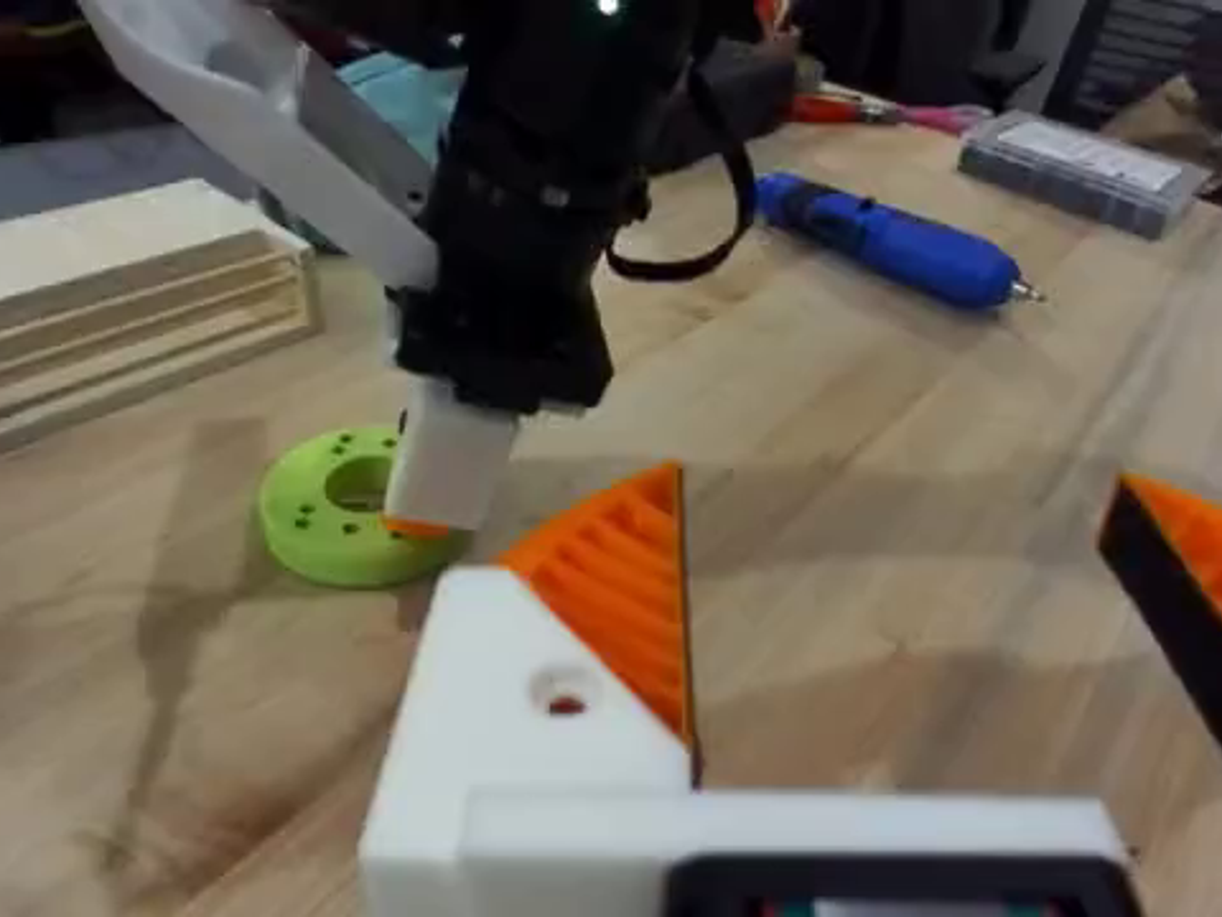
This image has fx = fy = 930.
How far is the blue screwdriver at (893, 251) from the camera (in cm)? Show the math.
Real span: about 4.4 cm
Endpoints: (884, 277), (908, 215)
Span in pixels = sqrt((908 - 884)^2 + (277 - 215)^2) = 66 px
Depth = focal length * real span / span in pixels = 930 * 4.4 / 66 = 62.0 cm
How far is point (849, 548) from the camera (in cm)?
42.6
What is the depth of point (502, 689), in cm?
12.9
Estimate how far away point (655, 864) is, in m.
0.097
